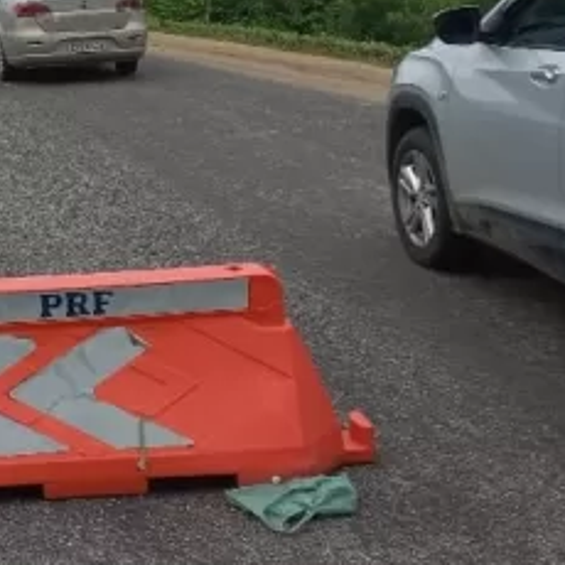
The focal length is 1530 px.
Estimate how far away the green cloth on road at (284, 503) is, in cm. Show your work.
Endpoints: (234, 506), (356, 488)
Physical size ≈ 36.2 cm
Apparent size = √((356 - 234)² + (506 - 488)²) = 123 px
Distance = focal length × physical size / apparent size = 1530 × 36.2 / 123 = 450.3 cm
